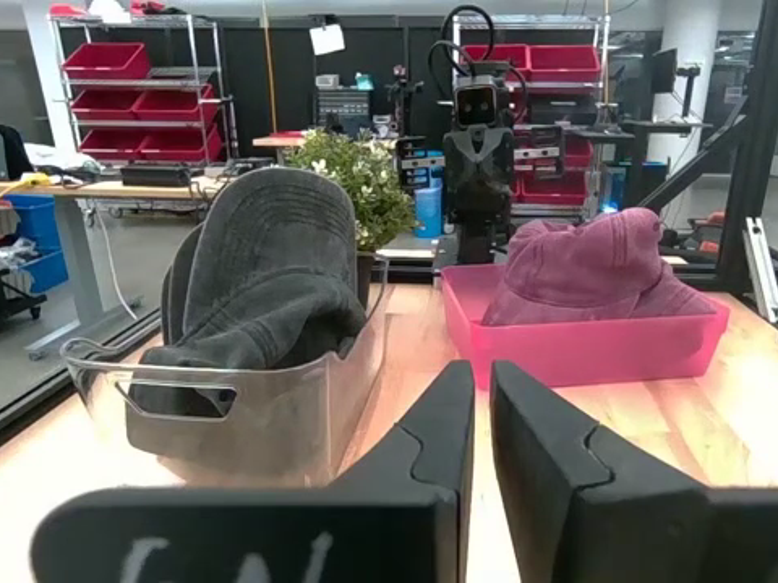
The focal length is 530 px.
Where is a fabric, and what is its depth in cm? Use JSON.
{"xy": [271, 313], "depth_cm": 34.9}
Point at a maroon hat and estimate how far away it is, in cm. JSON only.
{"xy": [587, 272], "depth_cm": 49.1}
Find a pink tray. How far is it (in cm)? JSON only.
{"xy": [610, 350], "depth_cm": 50.9}
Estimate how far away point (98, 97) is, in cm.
529.6
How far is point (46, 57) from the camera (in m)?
5.061
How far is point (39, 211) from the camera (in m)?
3.273
